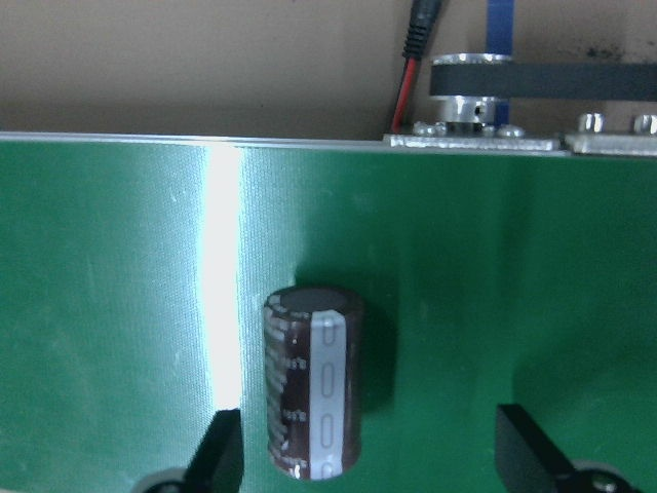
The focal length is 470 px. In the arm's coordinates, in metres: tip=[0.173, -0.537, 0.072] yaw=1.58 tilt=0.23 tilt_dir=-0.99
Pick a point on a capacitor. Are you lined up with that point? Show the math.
Capacitor: pixel (313, 323)
Where the gripper would land: (366, 421)
Error right in the picture ≈ -0.013 m
Error up in the picture ≈ 0.044 m
Picture right, in the arm's axes = (cos(yaw), sin(yaw)) = (cos(1.58), sin(1.58)) = (-0.009, 1.000)
Picture up, in the arm's axes = (-sin(yaw), cos(yaw)) = (-1.000, -0.009)
Move = error right × picture right + error up × picture up = -0.013 × (-0.009, 1.000) + 0.044 × (-1.000, -0.009) = (-0.044, -0.013) m
New position = tip + move = (0.173, -0.537) + (-0.044, -0.013) = (0.129, -0.550) m
Distance to move = √((-0.044)² + (-0.013)²) = 0.046 m
Lined up (within 0.02 m)? 0.046 ≥ 0.02, so no
